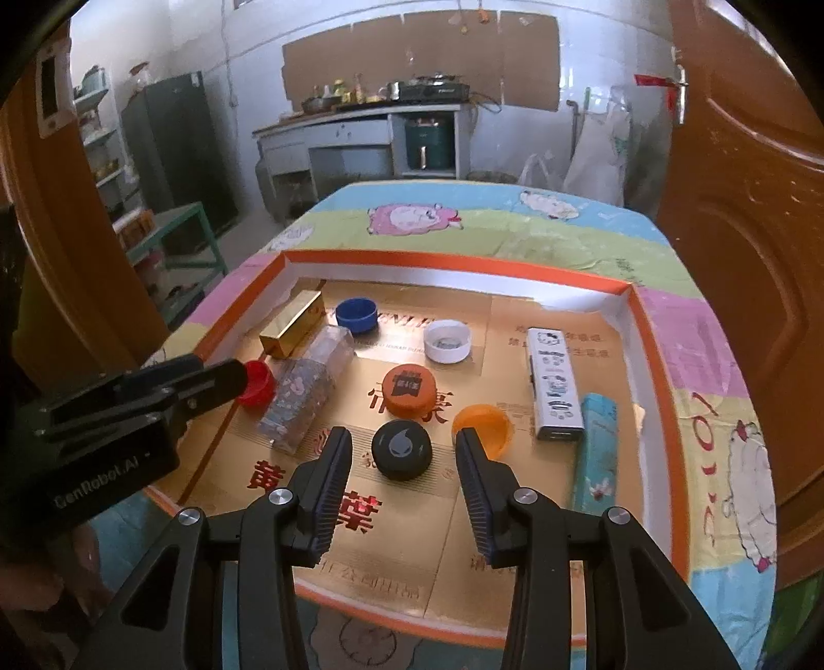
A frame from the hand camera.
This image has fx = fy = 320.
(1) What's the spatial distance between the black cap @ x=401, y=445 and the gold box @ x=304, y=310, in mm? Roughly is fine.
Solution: 125
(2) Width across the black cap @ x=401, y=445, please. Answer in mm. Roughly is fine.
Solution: 29
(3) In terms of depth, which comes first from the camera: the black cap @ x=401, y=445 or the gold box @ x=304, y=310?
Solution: black cap
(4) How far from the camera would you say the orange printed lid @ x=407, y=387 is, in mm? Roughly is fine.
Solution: 169
